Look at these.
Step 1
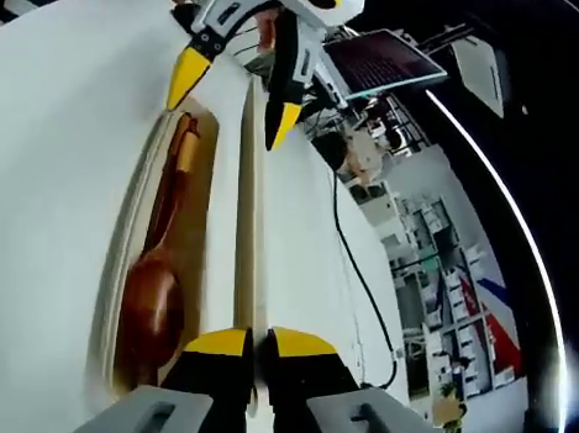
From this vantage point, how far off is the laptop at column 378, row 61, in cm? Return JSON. {"result_cm": 51.6}
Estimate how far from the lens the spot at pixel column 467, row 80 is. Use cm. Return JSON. {"result_cm": 247.7}
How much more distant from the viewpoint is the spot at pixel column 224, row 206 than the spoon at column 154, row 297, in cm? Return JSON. {"result_cm": 11.8}
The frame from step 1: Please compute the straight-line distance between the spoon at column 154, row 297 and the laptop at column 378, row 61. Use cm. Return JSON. {"result_cm": 63.9}
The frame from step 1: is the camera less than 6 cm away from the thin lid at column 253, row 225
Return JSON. {"result": false}
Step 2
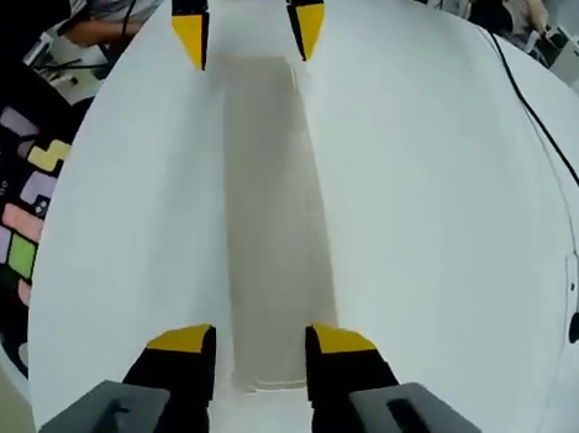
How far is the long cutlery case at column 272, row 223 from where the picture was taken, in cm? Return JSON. {"result_cm": 17.4}
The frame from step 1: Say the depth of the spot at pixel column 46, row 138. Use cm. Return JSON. {"result_cm": 9.8}
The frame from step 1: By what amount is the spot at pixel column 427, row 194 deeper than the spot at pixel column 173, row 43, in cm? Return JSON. {"result_cm": 452.9}
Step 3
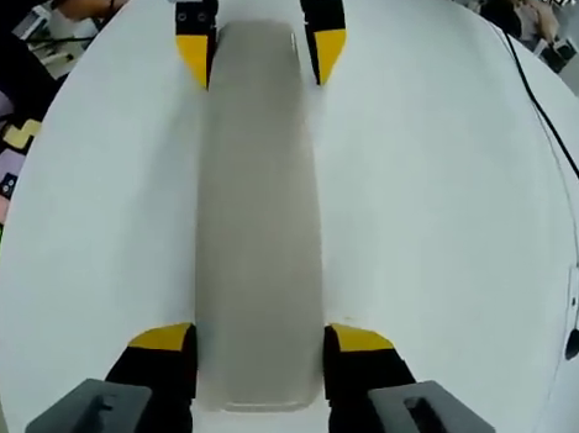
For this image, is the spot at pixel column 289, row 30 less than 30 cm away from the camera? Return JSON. {"result": true}
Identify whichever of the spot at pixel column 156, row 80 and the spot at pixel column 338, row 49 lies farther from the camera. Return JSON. {"result": "spot at pixel column 156, row 80"}
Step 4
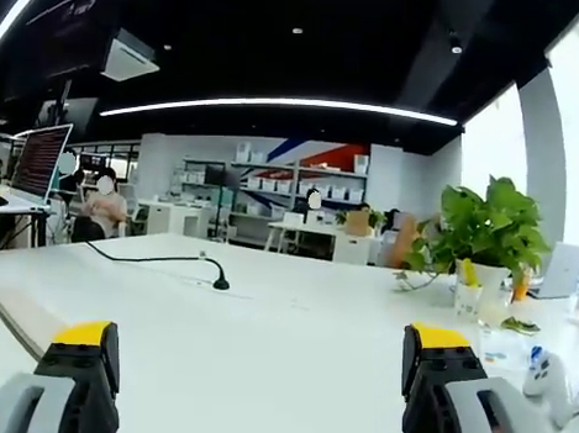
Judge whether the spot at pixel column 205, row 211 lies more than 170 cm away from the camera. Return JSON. {"result": true}
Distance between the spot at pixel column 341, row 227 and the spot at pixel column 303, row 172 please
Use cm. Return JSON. {"result_cm": 221.5}
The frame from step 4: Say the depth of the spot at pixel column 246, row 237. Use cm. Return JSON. {"result_cm": 490.1}
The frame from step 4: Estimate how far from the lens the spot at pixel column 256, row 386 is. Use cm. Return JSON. {"result_cm": 24.8}
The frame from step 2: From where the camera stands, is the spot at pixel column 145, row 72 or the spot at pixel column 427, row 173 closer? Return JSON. {"result": "spot at pixel column 427, row 173"}
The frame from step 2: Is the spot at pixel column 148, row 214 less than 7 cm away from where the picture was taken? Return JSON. {"result": false}
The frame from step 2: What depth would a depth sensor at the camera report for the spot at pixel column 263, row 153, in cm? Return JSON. {"result_cm": 19.1}
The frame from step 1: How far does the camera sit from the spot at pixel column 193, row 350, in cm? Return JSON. {"result_cm": 7.8}
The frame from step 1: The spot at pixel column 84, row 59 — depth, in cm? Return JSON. {"result_cm": 13.2}
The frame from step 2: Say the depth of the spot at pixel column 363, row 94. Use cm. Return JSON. {"result_cm": 21.6}
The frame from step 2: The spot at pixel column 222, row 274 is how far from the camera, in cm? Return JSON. {"result_cm": 16.1}
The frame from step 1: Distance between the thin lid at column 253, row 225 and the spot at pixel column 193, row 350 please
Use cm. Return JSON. {"result_cm": 7.1}
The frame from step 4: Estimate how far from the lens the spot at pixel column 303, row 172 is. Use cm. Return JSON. {"result_cm": 505.4}
